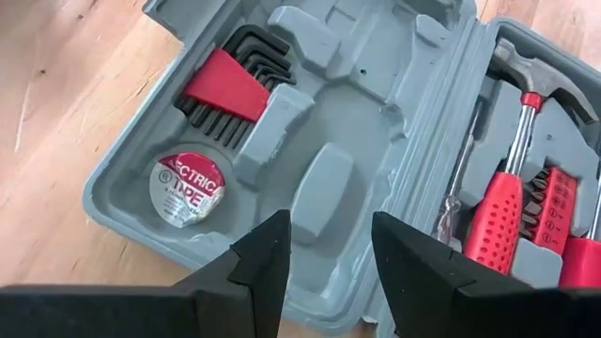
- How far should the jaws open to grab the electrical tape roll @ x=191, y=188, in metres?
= 0.034
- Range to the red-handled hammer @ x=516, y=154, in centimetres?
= 16.8
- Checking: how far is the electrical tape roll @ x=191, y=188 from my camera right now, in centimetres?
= 13.9
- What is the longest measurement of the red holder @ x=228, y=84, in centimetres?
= 3.6
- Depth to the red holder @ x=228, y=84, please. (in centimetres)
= 14.6
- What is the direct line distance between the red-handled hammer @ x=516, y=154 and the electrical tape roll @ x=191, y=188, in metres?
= 0.174
